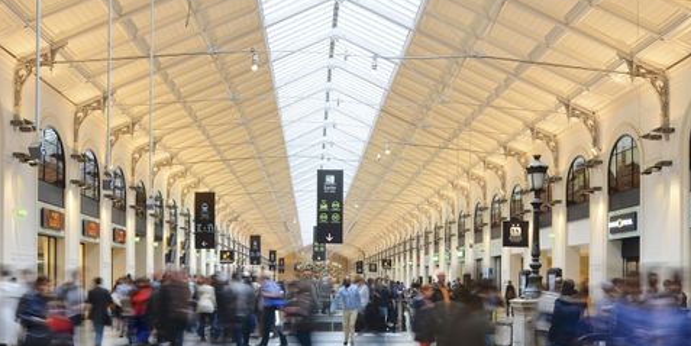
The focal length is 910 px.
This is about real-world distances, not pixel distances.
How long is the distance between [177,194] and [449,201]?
51.2 ft

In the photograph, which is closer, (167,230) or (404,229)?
(167,230)

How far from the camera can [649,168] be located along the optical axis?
22.7 m

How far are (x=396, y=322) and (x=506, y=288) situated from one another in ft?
33.9

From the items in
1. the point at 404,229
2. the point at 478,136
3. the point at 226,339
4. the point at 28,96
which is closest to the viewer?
the point at 226,339

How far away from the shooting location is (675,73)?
71.8 feet

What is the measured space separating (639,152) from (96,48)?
573 inches

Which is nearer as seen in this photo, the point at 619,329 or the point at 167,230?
the point at 619,329

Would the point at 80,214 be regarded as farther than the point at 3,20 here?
Yes

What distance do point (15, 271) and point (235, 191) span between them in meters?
36.5

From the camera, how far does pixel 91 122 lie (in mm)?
28298

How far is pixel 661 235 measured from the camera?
2263 centimetres

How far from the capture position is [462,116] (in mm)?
33983

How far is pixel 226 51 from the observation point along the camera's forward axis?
25.7 meters

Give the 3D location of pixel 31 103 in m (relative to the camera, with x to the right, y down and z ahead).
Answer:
(-7.75, -1.71, 22.29)

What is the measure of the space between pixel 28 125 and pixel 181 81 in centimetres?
917

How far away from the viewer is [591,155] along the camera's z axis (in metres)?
27.4

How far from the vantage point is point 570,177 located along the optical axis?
98.9 ft

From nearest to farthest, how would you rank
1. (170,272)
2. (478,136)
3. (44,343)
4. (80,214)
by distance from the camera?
(44,343)
(170,272)
(80,214)
(478,136)

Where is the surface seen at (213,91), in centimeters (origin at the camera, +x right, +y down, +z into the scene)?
(-475, -292, 3263)

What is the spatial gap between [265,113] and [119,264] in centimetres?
933

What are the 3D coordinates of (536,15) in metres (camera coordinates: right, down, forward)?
(4.60, -3.80, 21.94)

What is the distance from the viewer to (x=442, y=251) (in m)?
53.5
